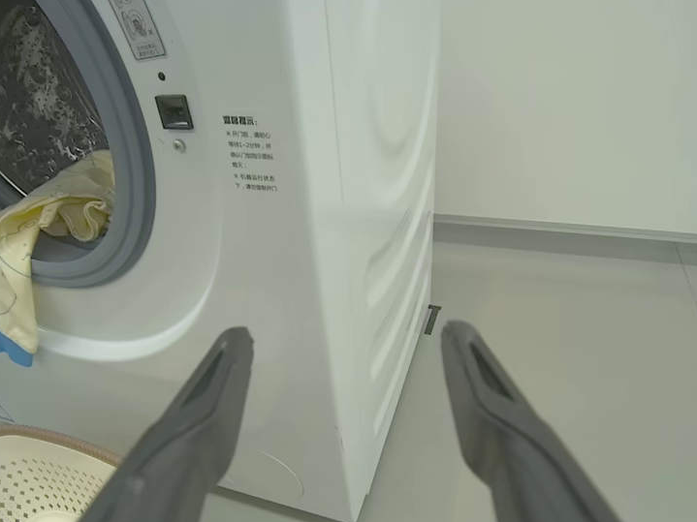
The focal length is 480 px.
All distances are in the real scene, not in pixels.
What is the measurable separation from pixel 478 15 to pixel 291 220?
60.6 centimetres

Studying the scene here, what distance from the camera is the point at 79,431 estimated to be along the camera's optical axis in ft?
1.958

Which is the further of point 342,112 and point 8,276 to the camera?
point 8,276

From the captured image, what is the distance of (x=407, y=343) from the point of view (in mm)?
665

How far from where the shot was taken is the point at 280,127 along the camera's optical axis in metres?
0.271

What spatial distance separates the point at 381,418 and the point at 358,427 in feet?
0.364

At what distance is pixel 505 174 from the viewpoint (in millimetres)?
850

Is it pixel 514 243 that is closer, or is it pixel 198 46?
pixel 198 46

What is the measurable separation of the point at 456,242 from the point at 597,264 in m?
0.270

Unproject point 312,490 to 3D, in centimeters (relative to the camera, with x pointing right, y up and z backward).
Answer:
(-3.6, -23.9, -48.9)

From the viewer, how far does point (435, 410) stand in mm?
655

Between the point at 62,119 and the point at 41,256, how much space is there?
0.528ft

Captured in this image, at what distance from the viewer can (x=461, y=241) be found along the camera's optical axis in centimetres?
100.1

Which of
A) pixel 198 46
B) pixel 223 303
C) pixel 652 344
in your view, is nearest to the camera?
pixel 198 46

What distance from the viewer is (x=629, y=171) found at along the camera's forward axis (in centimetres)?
80.7

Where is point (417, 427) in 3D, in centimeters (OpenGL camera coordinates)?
(9.3, -22.4, -63.4)

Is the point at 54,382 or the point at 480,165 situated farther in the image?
the point at 480,165

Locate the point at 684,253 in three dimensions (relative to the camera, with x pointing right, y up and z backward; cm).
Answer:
(65.0, 1.4, -91.3)

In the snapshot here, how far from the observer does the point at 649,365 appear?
69.1 centimetres

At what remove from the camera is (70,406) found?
55.9cm

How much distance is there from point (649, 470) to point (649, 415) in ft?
0.283

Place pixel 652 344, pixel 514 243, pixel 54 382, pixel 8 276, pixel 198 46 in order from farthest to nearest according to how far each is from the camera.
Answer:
pixel 514 243, pixel 652 344, pixel 54 382, pixel 8 276, pixel 198 46

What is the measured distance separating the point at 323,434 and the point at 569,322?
20.84 inches
